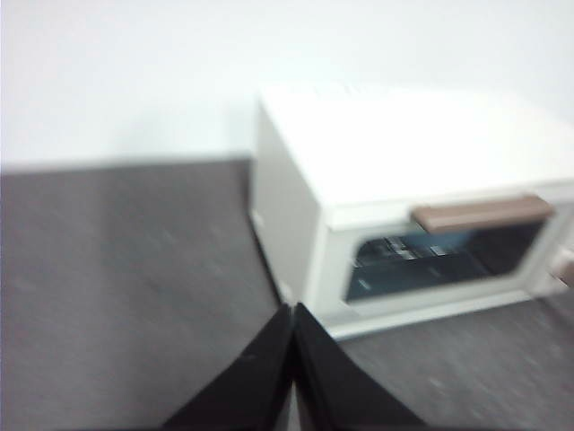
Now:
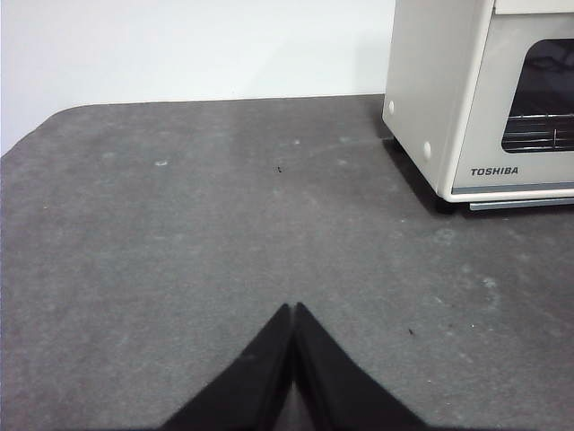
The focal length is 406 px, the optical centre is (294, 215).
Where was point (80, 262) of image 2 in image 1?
out of view
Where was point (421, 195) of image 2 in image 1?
hidden
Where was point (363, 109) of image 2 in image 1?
[234, 183]
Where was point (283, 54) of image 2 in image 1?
[152, 124]
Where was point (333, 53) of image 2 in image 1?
[203, 123]
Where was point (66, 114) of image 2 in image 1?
out of view
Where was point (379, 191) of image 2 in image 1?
[248, 311]
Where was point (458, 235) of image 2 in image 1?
hidden
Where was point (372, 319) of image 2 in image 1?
out of view
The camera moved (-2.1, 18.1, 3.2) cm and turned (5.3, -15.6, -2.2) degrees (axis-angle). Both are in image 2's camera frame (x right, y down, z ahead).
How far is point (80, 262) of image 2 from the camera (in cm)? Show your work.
In image 1: out of view, so can't triangulate
Depth ≈ 33.6 cm
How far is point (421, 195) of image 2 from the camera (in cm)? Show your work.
In image 1: hidden, so can't triangulate
Depth ≈ 42.1 cm
